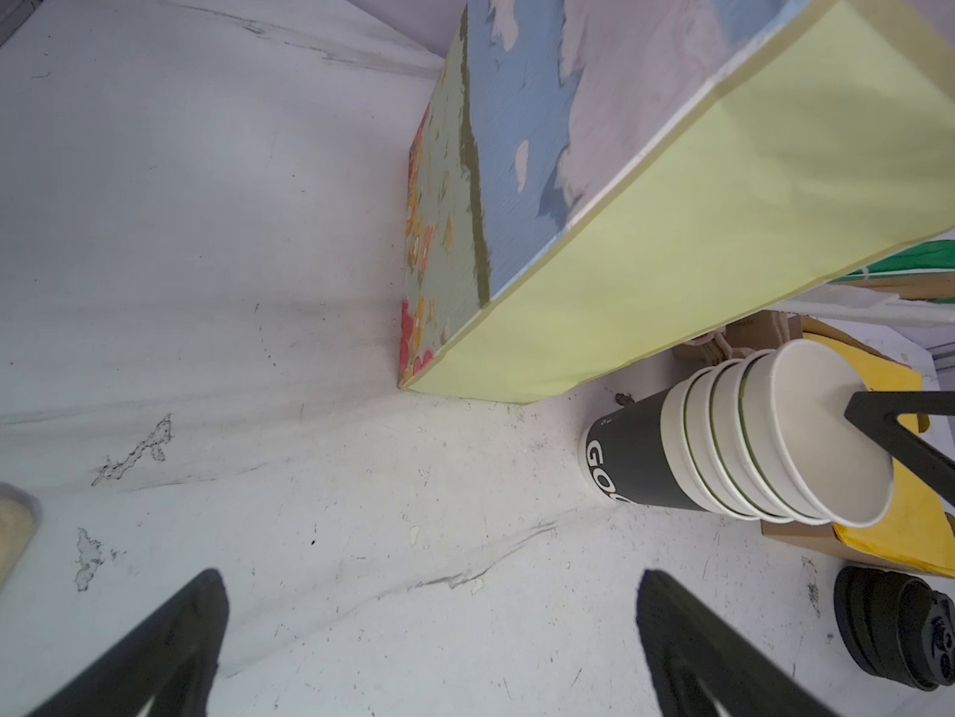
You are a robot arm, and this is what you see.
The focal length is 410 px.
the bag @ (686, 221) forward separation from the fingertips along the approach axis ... 7 cm.
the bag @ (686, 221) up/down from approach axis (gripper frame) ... Up by 7 cm.
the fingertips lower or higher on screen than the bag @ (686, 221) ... Lower.
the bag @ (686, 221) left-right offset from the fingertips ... Right by 8 cm.
